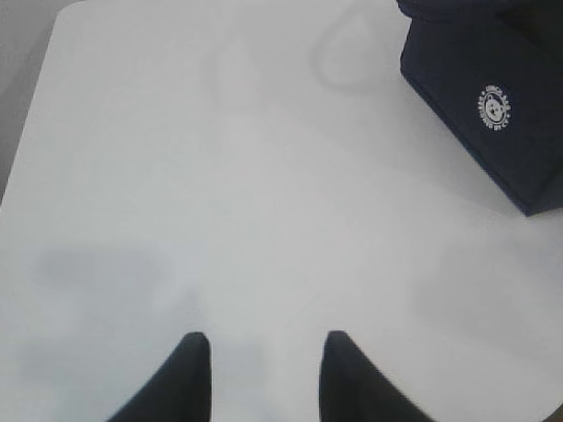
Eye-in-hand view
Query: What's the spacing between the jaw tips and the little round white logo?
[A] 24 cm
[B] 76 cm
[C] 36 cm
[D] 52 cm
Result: [C]
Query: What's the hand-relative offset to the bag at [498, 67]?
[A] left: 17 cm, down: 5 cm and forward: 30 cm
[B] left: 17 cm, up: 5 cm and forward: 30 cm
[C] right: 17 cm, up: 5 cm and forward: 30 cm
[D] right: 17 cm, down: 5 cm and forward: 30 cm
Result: [C]
